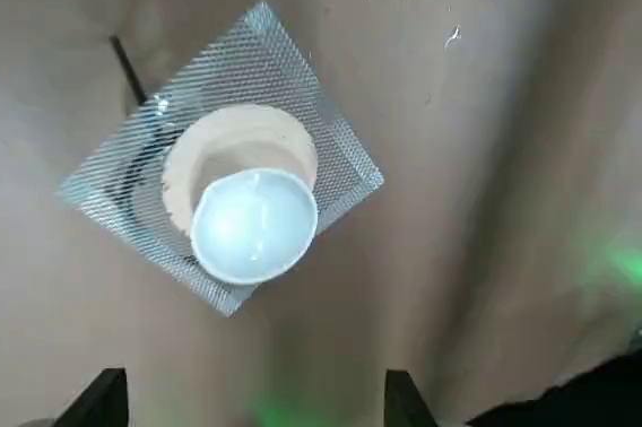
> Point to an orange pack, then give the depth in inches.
no orange pack in this image
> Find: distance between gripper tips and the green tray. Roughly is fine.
green tray not visible
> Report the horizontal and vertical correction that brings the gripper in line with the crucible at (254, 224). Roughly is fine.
left: 0 inches and up: 2 inches
